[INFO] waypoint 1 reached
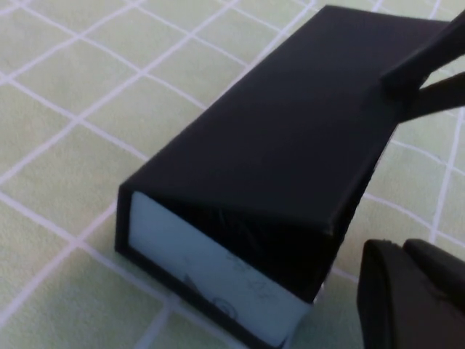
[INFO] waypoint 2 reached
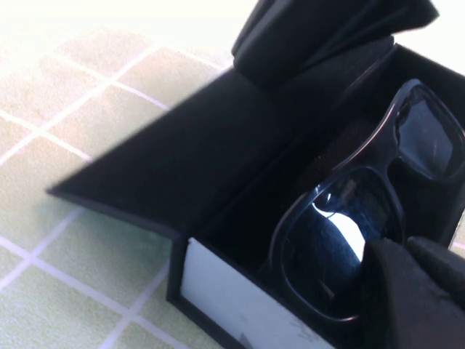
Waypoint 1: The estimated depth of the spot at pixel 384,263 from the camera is 10 centimeters.
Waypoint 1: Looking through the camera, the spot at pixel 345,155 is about 14 centimeters away.
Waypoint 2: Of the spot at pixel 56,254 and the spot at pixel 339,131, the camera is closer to the spot at pixel 56,254.
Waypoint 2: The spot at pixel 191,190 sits 14 centimeters from the camera.
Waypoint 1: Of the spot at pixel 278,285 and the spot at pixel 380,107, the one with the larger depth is the spot at pixel 380,107.
